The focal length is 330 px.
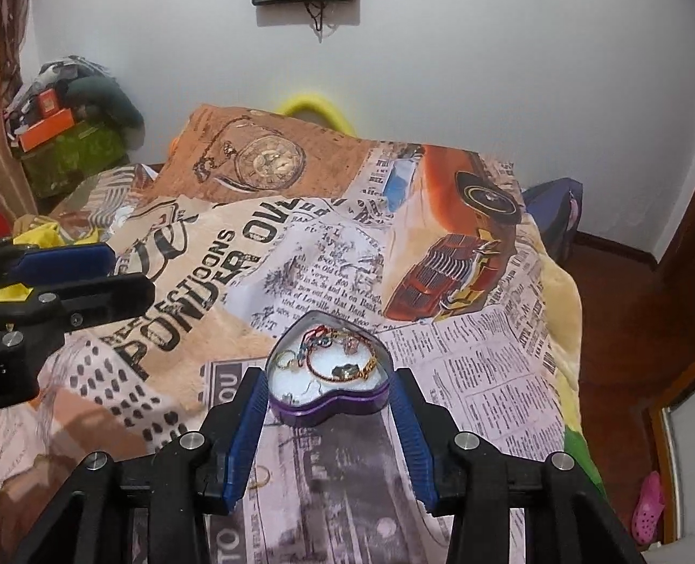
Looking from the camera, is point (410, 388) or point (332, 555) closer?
point (410, 388)

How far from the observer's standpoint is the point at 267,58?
113.3cm

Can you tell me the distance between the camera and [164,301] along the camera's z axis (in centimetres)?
31.2

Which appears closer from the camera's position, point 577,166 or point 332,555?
point 332,555

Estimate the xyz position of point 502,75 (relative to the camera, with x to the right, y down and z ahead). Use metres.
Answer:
(0.631, -0.829, 1.040)

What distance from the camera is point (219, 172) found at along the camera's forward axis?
533mm

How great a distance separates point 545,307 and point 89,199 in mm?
1262

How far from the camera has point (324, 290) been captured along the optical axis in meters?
0.339

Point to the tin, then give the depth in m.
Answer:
(338, 358), 0.265 m

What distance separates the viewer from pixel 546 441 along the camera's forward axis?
0.736ft

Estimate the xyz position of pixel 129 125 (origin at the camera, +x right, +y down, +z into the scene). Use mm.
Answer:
(-1099, -825, 1303)

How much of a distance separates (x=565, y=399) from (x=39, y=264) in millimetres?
421

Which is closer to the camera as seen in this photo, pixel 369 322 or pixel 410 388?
pixel 410 388

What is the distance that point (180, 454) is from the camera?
0.067 metres

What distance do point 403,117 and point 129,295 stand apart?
1.374 m

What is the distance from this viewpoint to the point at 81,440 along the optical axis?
0.536ft

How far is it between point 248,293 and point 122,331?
0.133 meters

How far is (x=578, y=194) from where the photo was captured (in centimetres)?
108.2
